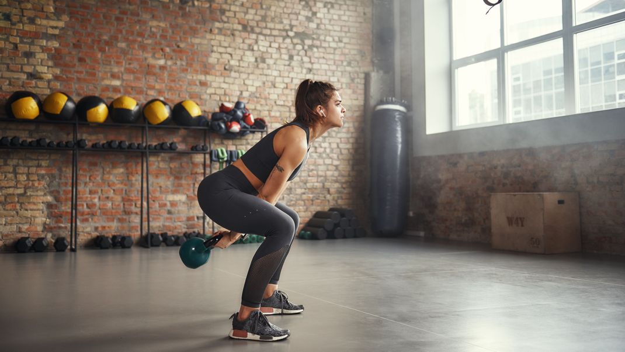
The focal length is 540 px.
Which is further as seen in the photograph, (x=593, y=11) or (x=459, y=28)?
(x=459, y=28)

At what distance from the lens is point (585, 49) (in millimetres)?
6293

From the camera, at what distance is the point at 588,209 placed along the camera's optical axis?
6.03 metres

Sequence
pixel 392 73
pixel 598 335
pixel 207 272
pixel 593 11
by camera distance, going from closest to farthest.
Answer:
pixel 598 335 < pixel 207 272 < pixel 593 11 < pixel 392 73

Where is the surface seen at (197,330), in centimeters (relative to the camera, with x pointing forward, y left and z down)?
(274, 58, 78)

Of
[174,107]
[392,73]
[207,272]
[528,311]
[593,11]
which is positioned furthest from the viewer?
[392,73]

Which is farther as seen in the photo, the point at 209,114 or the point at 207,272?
the point at 209,114

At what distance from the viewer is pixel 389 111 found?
8.48 meters

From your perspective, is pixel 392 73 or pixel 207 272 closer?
pixel 207 272

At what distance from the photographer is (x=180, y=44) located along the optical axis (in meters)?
7.86

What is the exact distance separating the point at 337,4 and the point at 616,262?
5.86 m

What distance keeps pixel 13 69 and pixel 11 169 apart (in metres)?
1.27

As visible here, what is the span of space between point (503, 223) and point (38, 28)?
6.34m

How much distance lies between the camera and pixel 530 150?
672cm

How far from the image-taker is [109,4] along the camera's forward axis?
24.5 feet

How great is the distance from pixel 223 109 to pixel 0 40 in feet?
9.53

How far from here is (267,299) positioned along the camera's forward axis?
3072 millimetres

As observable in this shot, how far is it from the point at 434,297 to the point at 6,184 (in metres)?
5.67

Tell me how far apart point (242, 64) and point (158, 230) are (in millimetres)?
2773

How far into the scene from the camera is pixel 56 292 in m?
3.84

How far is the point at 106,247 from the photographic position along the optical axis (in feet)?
23.0

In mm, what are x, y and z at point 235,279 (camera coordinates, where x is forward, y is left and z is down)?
(4441, 633, 843)

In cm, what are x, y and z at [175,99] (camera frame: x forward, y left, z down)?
(777, 196, -110)
